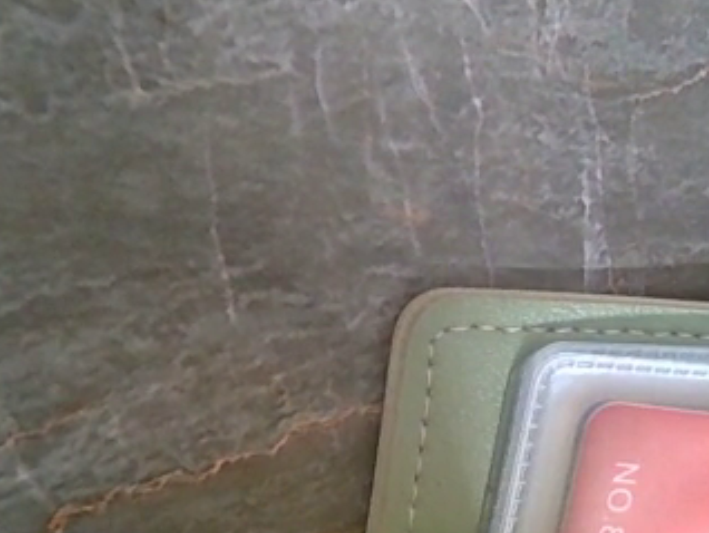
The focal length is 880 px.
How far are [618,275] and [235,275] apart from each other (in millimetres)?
41

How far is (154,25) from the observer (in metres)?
0.069

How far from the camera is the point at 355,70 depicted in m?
0.076

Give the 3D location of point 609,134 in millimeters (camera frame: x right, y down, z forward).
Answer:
(26, -13, 86)

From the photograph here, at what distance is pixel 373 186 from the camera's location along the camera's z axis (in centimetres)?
7.9

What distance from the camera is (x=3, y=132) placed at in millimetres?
68

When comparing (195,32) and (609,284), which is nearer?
(195,32)

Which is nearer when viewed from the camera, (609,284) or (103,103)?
(103,103)

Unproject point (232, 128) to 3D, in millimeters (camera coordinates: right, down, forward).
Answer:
(-10, -11, 73)

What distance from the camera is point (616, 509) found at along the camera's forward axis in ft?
0.284

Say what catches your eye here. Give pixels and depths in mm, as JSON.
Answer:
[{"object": "card holder", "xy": [433, 429], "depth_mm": 85}]

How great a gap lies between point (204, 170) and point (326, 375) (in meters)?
0.022

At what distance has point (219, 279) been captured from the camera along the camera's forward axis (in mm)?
76

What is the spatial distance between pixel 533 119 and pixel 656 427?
33 mm

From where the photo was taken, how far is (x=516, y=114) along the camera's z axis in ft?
0.269

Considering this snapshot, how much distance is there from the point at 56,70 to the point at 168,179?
0.011 metres

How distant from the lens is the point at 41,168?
69 mm
